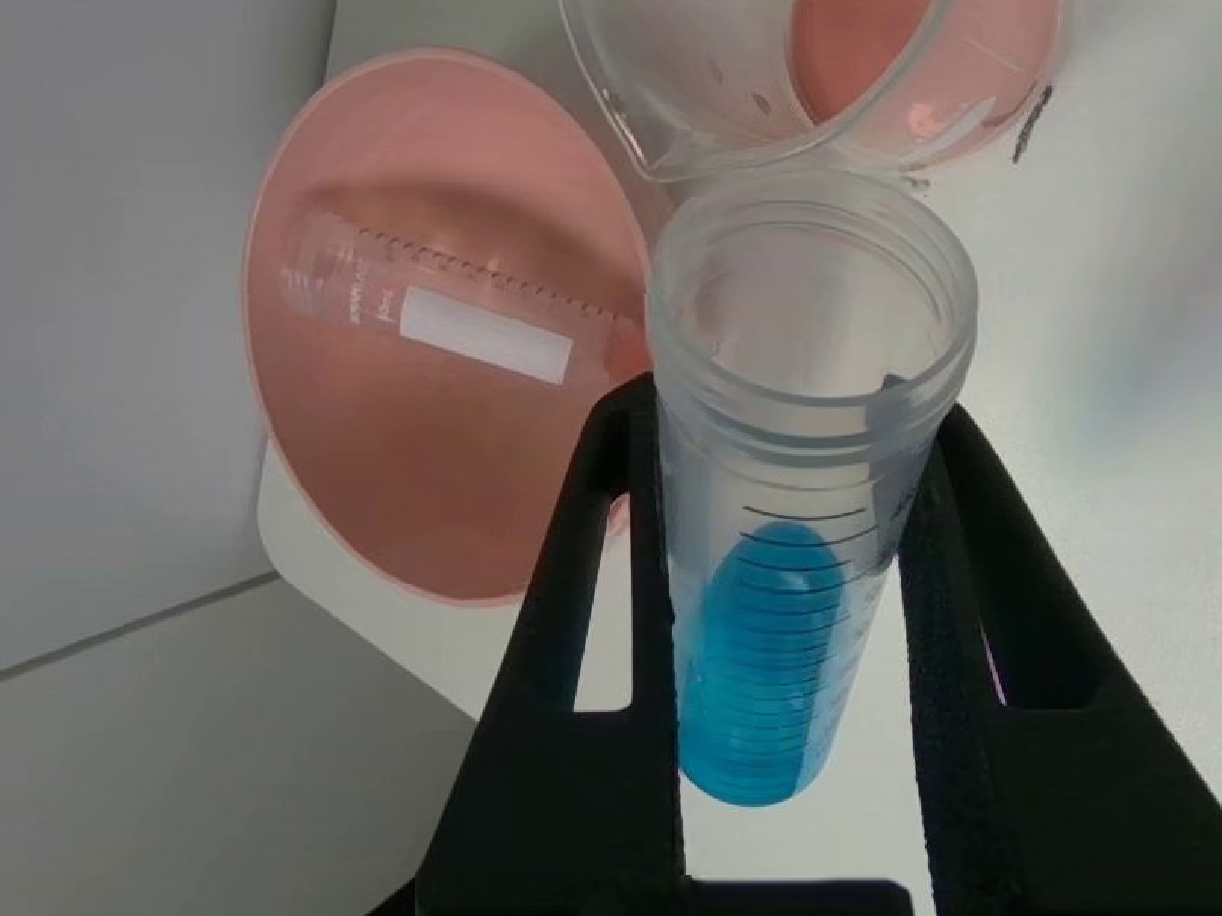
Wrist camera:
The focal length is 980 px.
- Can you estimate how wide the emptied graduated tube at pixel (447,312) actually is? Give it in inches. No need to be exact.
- 1in
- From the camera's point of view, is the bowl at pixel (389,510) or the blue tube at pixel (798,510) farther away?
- the bowl
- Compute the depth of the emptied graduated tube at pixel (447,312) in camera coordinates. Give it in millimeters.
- 281mm
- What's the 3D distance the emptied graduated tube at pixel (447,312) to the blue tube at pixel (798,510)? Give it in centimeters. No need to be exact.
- 20cm
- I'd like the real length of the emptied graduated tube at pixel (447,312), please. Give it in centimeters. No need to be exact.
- 10cm
